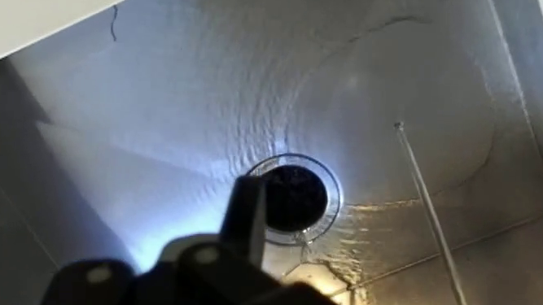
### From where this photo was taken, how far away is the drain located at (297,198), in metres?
About 0.682 m from the camera.

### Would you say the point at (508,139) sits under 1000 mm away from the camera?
yes

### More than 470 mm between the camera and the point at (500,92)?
yes

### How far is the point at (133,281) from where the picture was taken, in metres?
Approximately 0.114 m.

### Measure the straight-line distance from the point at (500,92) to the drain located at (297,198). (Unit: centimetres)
Close to 25.1 cm.

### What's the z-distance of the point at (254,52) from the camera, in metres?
Roughly 0.617 m from the viewpoint.

